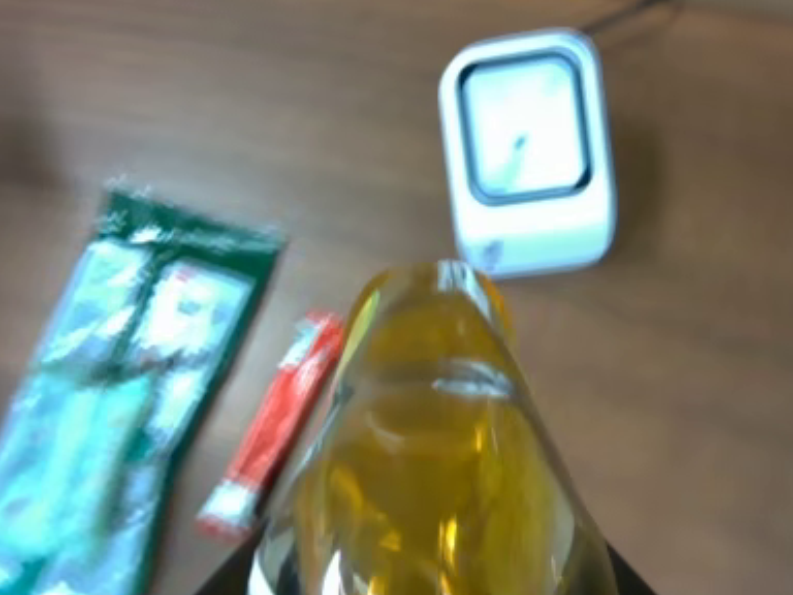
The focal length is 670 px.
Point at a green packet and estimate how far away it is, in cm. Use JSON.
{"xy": [46, 554], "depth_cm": 41.5}
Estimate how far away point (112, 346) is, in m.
0.457
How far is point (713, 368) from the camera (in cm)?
41.1
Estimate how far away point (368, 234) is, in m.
0.466
